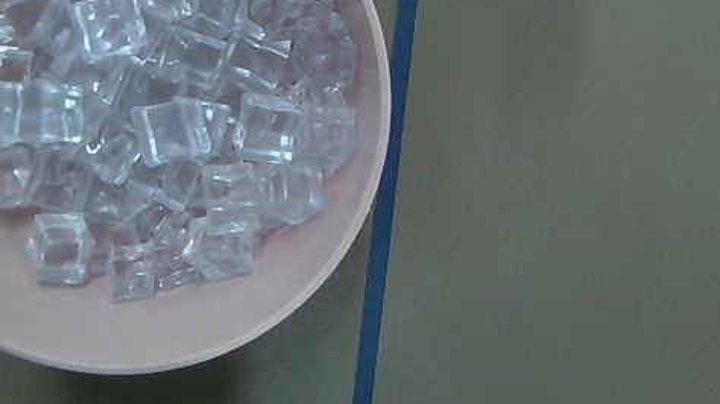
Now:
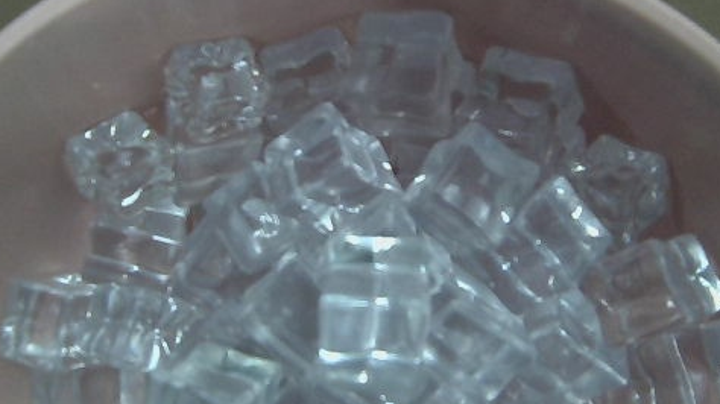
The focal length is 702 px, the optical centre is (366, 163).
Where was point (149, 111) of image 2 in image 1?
out of view
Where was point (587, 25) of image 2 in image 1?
out of view
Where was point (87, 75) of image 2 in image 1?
out of view
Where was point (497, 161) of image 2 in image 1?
out of view
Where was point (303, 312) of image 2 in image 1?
[97, 73]
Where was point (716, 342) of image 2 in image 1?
[328, 24]
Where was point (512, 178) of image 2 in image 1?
out of view
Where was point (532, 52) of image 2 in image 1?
out of view
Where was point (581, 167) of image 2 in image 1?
out of view
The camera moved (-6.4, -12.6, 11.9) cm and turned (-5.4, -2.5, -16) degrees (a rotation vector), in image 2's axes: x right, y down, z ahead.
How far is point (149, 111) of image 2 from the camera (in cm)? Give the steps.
Same point in image 1: out of view, so can't triangulate
Depth ~ 17.2 cm
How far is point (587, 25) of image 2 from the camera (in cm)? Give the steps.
Same point in image 1: out of view, so can't triangulate
Depth ~ 12.8 cm
